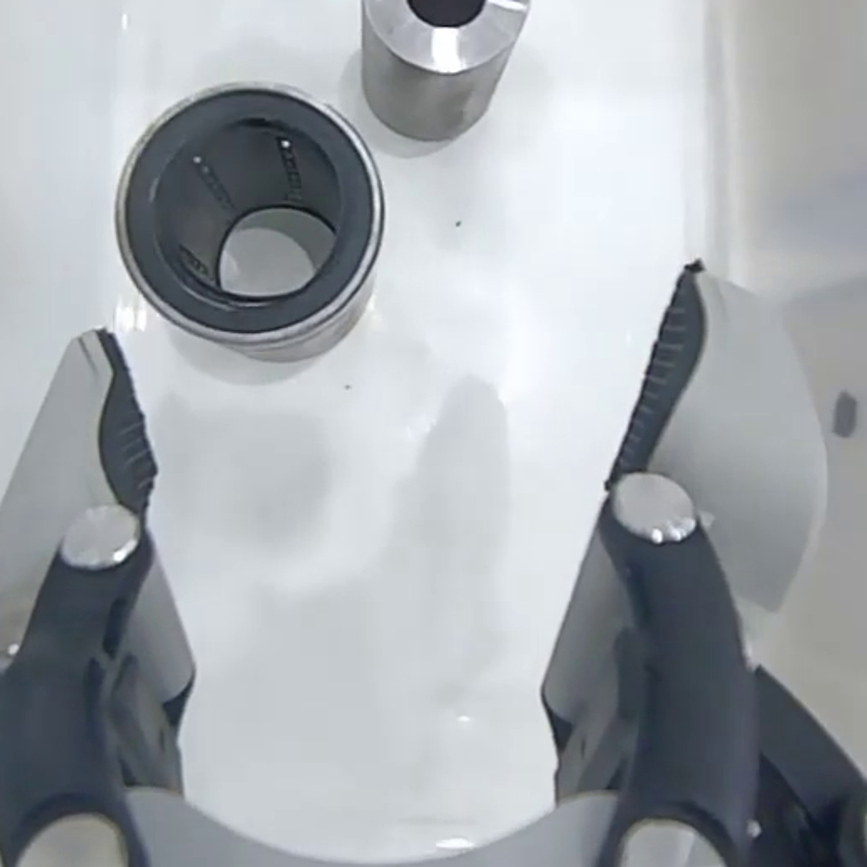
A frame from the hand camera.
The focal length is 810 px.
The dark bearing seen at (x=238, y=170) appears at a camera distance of 17.6cm.
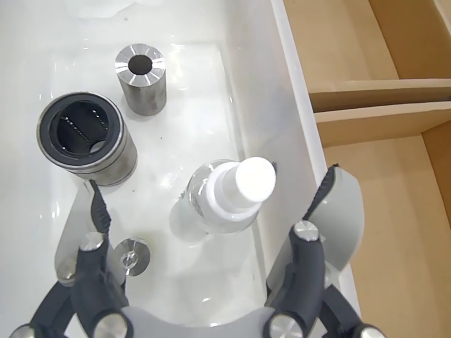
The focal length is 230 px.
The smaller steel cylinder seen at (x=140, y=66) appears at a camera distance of 17.7cm.
